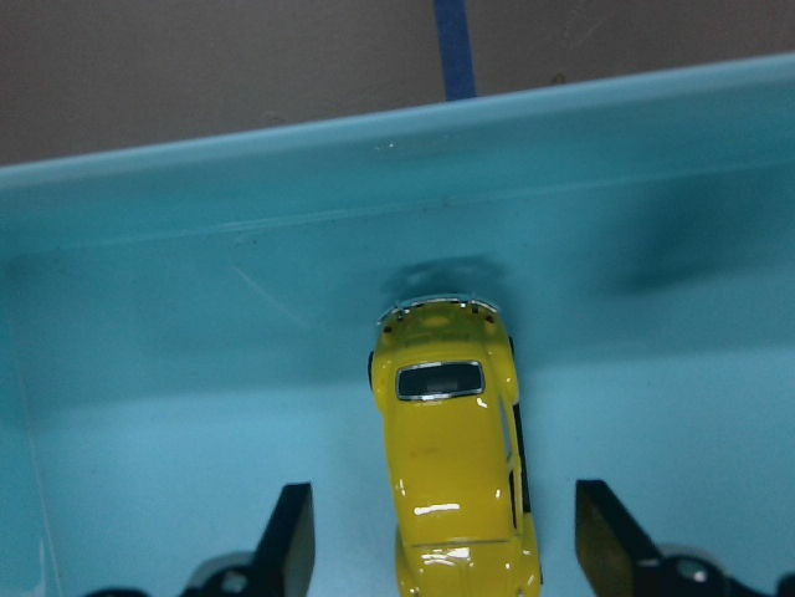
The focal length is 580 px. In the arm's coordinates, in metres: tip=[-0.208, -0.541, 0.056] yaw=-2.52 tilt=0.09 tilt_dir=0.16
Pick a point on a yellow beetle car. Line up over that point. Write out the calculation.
Yellow beetle car: pixel (442, 370)
Where the gripper would land: (443, 484)
Gap right in the picture ≈ 0.001 m
Gap up in the picture ≈ 0.035 m
Picture right, in the arm's axes = (cos(yaw), sin(yaw)) = (cos(-2.52), sin(-2.52)) = (-0.813, -0.582)
Picture up, in the arm's axes = (-sin(yaw), cos(yaw)) = (0.582, -0.813)
Move = gap right × picture right + gap up × picture up = 0.001 × (-0.813, -0.582) + 0.035 × (0.582, -0.813) = (0.020, -0.029) m
Target = tip + move = (-0.208, -0.541) + (0.020, -0.029) = (-0.188, -0.570) m
Length of the move = √(0.020² + (-0.029)²) = 0.035 m
Lined up already (within 0.02 m)? 0.035 ≥ 0.02, so no
